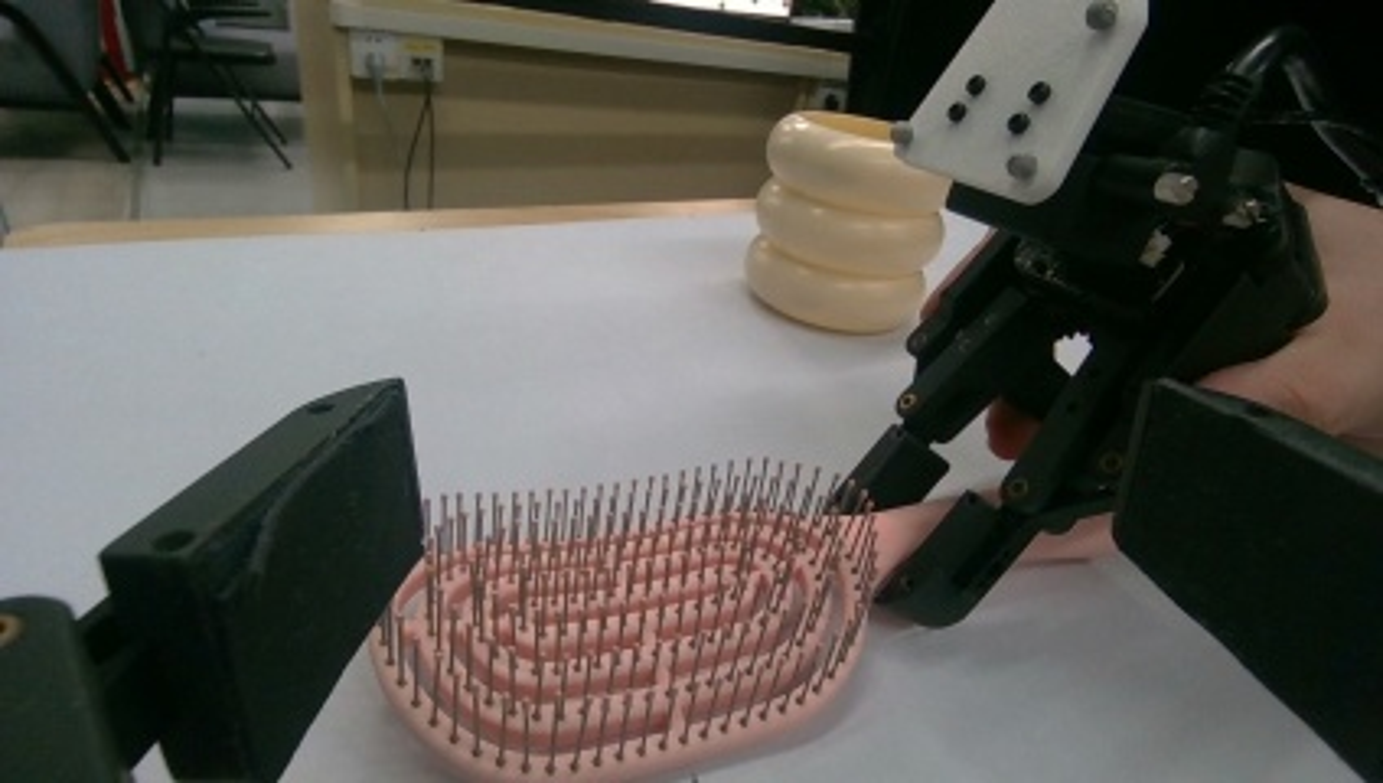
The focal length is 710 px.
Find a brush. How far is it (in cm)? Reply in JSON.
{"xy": [618, 637], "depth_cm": 16.7}
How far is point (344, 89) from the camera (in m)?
1.397
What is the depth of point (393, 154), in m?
1.489
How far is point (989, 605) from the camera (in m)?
0.216
